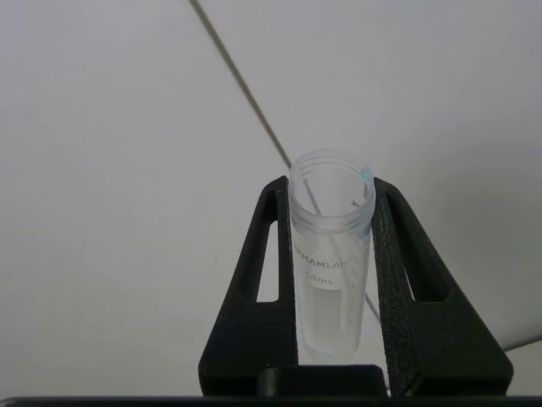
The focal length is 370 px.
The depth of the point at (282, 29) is 8.8in.
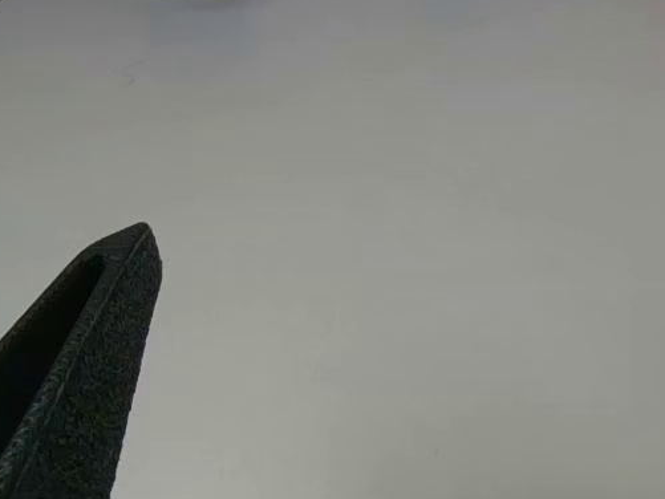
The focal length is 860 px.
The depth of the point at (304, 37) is 18.6in.
